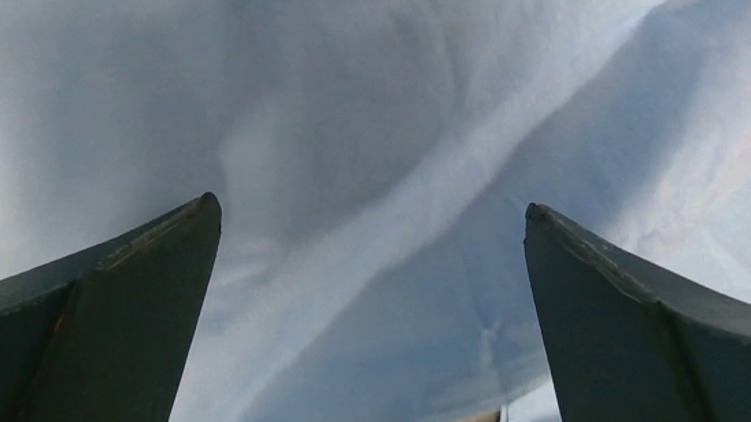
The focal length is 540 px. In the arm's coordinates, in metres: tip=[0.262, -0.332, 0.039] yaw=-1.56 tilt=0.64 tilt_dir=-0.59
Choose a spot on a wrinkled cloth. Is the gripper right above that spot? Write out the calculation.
Wrinkled cloth: pixel (388, 32)
Going straight down, the gripper lands at: (345, 180)
Offset right in the image: about 0.012 m
Offset up in the image: about 0.046 m
Image right, in the arm's axes = (cos(yaw), sin(yaw)) = (cos(-1.56), sin(-1.56)) = (0.011, -1.000)
Image up, in the arm's axes = (-sin(yaw), cos(yaw)) = (1.000, 0.011)
Move = offset right * image right + offset up * image up = 0.012 * (0.011, -1.000) + 0.046 * (1.000, 0.011) = (0.046, -0.011) m
Target = tip + move = (0.262, -0.332) + (0.046, -0.011) = (0.308, -0.343) m
Distance to move = sqrt(0.046^2 + (-0.011)^2) = 0.047 m
Lined up (within 0.02 m)? 0.047 >= 0.02, so no
